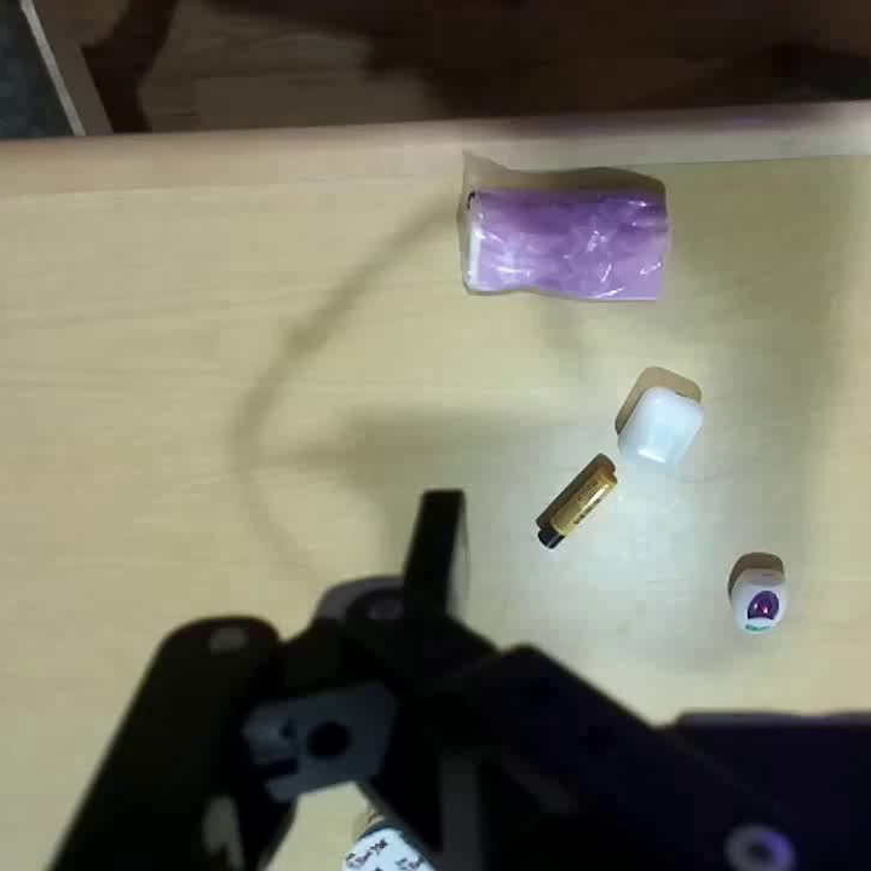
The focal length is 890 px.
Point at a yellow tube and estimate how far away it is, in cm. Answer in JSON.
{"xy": [581, 503], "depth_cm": 59.5}
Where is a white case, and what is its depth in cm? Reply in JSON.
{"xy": [661, 426], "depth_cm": 56.2}
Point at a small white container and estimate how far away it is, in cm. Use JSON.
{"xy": [759, 601], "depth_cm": 63.4}
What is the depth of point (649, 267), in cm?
51.2
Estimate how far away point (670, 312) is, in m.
0.547
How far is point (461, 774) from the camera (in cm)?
9.6
